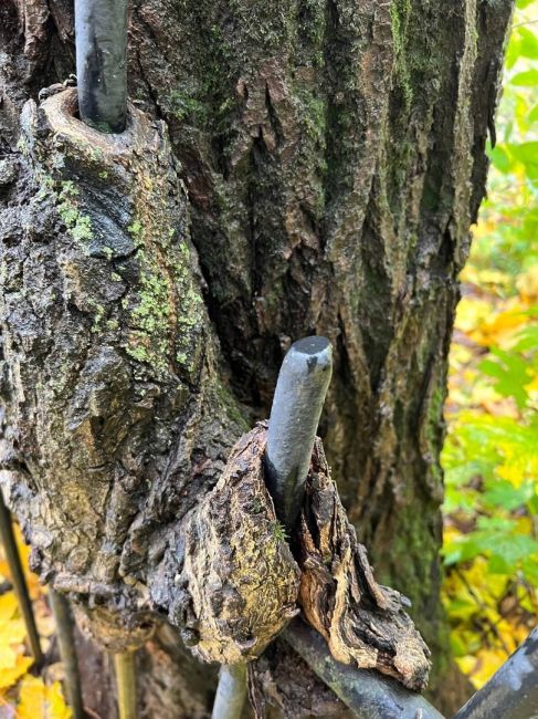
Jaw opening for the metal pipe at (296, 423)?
2.3 centimetres
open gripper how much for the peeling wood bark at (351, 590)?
4.3 centimetres
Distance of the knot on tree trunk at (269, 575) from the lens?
50.5 centimetres
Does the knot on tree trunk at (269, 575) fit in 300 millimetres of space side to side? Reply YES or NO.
YES
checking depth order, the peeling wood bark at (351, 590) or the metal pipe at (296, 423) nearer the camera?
The metal pipe
